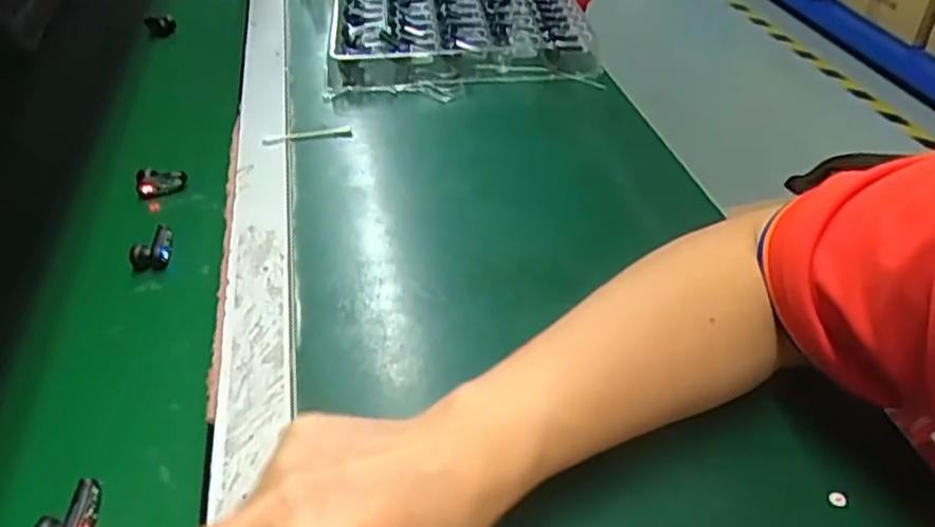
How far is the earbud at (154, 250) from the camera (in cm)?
47.3
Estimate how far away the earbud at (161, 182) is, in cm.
53.1
